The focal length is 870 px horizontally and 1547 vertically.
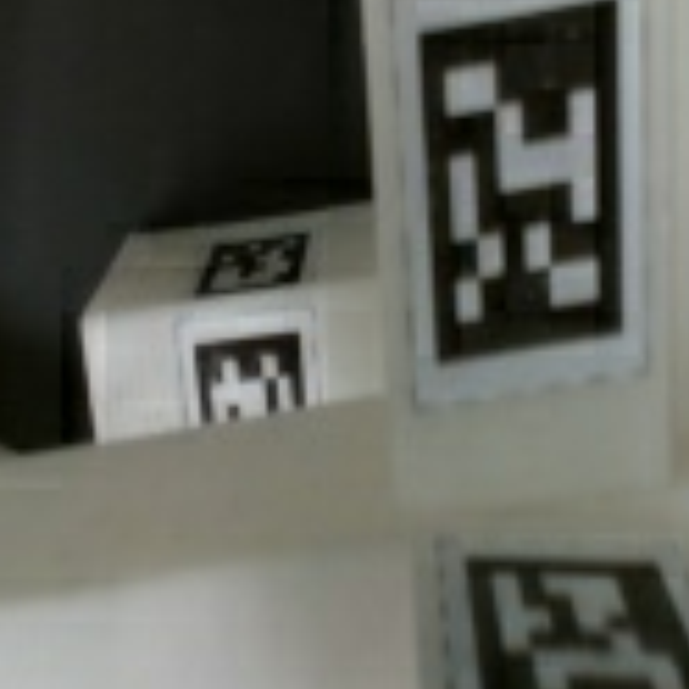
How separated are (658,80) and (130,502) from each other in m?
0.070

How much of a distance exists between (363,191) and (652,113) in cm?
10.9

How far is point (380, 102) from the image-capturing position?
93 millimetres

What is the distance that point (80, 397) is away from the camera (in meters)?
0.208

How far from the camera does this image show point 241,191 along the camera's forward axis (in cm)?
19.8

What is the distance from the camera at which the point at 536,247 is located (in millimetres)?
94

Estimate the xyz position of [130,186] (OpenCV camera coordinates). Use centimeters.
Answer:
(-4.7, -1.9, 19.9)

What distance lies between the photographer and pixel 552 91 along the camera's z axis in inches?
3.60

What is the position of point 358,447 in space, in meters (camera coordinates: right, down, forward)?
(0.002, 0.008, 0.115)

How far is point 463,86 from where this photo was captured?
92 mm

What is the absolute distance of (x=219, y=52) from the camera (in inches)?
7.60

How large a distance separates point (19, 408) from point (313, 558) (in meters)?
0.132

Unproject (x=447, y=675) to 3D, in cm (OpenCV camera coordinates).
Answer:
(0.9, 1.7, 7.7)

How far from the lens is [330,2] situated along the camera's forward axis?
0.627 feet

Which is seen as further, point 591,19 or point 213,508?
point 213,508

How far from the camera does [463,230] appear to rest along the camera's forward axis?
0.310 feet

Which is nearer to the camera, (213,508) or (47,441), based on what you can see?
(213,508)

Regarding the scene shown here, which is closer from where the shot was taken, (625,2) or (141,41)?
(625,2)

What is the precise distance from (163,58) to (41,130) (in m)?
0.028

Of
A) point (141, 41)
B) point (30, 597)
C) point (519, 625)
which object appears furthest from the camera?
point (141, 41)

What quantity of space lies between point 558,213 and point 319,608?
37 millimetres

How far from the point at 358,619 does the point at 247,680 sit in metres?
0.014

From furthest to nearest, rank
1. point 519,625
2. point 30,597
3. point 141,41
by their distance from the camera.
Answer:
point 141,41 → point 30,597 → point 519,625
